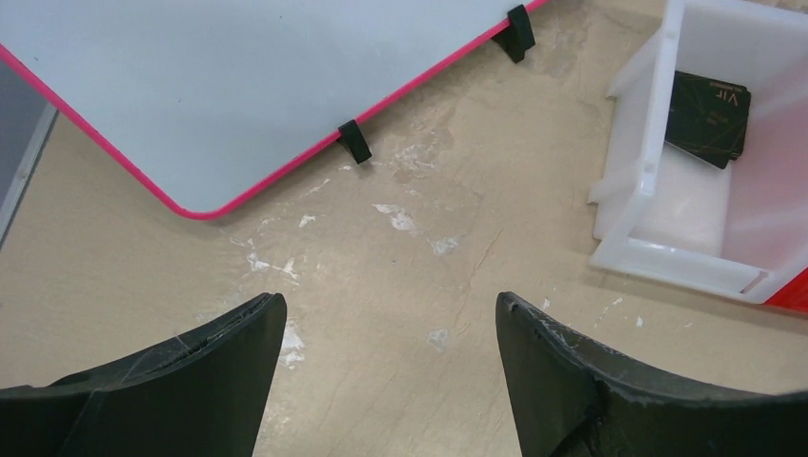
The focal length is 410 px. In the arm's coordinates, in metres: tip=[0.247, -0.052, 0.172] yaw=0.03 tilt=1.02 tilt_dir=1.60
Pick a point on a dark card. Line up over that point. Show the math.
Dark card: pixel (708, 116)
Where the gripper would land: (396, 305)
Gap right in the picture ≈ 0.239 m
Gap up in the picture ≈ 0.144 m
Picture right, in the arm's axes = (cos(yaw), sin(yaw)) = (cos(0.03), sin(0.03)) = (1.000, 0.030)
Picture up, in the arm's axes = (-sin(yaw), cos(yaw)) = (-0.030, 1.000)
Move = gap right × picture right + gap up × picture up = 0.239 × (1.000, 0.030) + 0.144 × (-0.030, 1.000) = (0.235, 0.151) m
Goal = tip + move = (0.247, -0.052) + (0.235, 0.151) = (0.482, 0.099) m
Distance to move = √(0.235² + 0.151²) = 0.279 m
Lined up already (within 0.02 m)? 0.279 ≥ 0.02, so no
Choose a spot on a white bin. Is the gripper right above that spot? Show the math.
White bin: pixel (702, 226)
Where the gripper would land: (396, 305)
Gap right in the picture ≈ 0.235 m
Gap up in the picture ≈ 0.061 m
Picture right, in the arm's axes = (cos(yaw), sin(yaw)) = (cos(0.03), sin(0.03)) = (1.000, 0.030)
Picture up, in the arm's axes = (-sin(yaw), cos(yaw)) = (-0.030, 1.000)
Move = gap right × picture right + gap up × picture up = 0.235 × (1.000, 0.030) + 0.061 × (-0.030, 1.000) = (0.233, 0.068) m
Goal = tip + move = (0.247, -0.052) + (0.233, 0.068) = (0.480, 0.016) m
Distance to move = √(0.233² + 0.068²) = 0.243 m
Lined up (within 0.02 m)? 0.243 ≥ 0.02, so no
